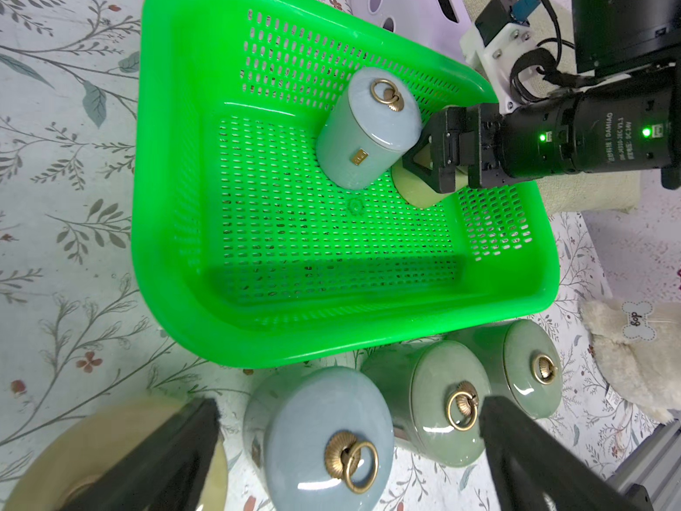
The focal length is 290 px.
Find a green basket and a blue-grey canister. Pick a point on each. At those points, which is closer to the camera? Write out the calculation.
Green basket: pixel (366, 340), depth ≈ 18.0 cm
Blue-grey canister: pixel (366, 132), depth ≈ 25.1 cm
Compare the depths: 18.0 < 25.1
Closer: green basket
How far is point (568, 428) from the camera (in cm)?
39.7
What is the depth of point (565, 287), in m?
0.492
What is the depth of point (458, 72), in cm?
32.1
